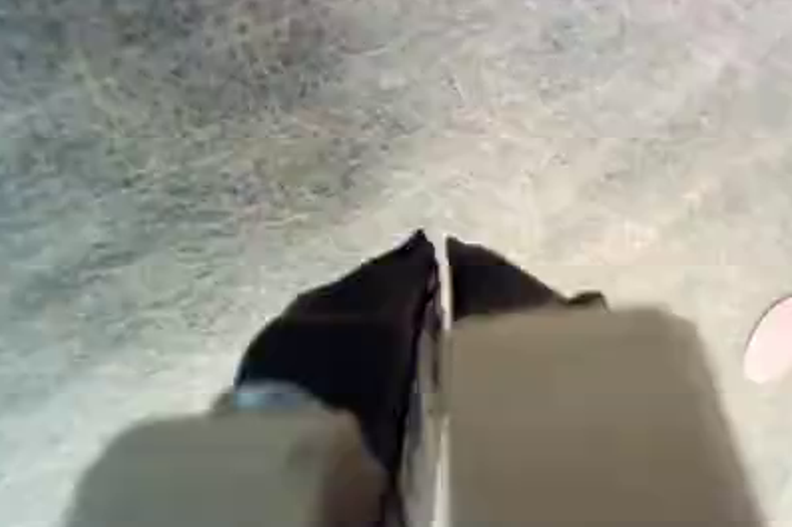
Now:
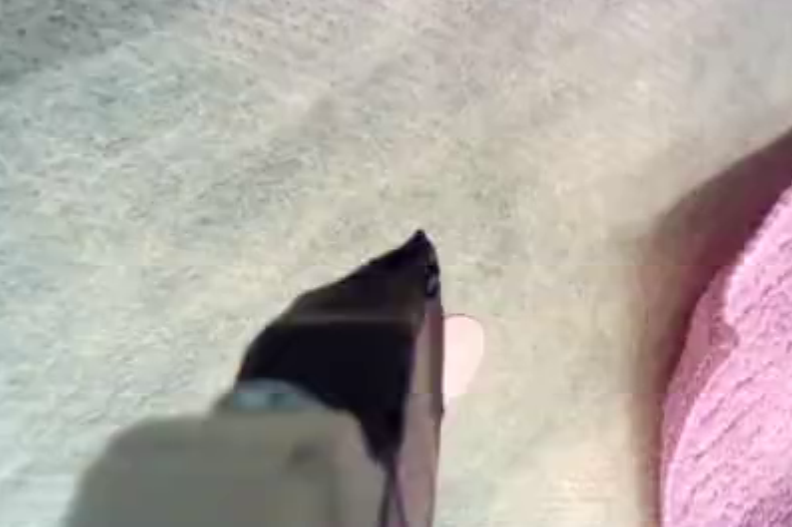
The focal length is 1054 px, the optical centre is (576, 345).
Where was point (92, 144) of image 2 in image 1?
[537, 88]
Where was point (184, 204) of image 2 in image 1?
[598, 156]
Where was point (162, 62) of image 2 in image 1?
[611, 13]
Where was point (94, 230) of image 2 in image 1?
[522, 173]
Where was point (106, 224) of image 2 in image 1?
[532, 169]
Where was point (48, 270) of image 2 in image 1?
[476, 206]
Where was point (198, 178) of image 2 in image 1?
[615, 131]
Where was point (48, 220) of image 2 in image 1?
[488, 159]
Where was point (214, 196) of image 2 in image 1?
[624, 151]
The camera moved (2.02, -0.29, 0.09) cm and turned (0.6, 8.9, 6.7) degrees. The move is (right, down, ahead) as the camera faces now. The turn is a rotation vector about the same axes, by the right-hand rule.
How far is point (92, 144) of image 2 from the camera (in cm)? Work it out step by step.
Same point in image 1: (537, 88)
Lens distortion: small
With the camera's turn undone = (537, 88) rotated by (-0.6, -8.9, -6.7) degrees = (342, 111)
Shift in x = 342 − 92 = 250 px
Pixels from centre = 342 − 576 = -234 px
Depth = (focal length × move right − pixels from centre × move ahead) / shift = (1054 × 2.02 − (-234) × 0.09) / 250 = (2129.08 − (-21.06)) / 250 = 2150.14 / 250 = 8.6 cm
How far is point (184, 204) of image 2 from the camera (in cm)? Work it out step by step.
Same point in image 1: (598, 156)
Lens distortion: small
With the camera's turn undone = (598, 156) rotated by (-0.6, -8.9, -6.7) degrees = (412, 174)
Shift in x = 412 − 184 = 228 px
Pixels from centre = 412 − 576 = -164 px
Depth = (focal length × move right − pixels from centre × move ahead) / shift = (1054 × 2.02 − (-164) × 0.09) / 228 = (2129.08 − (-14.76)) / 228 = 2143.84 / 228 = 9.4 cm
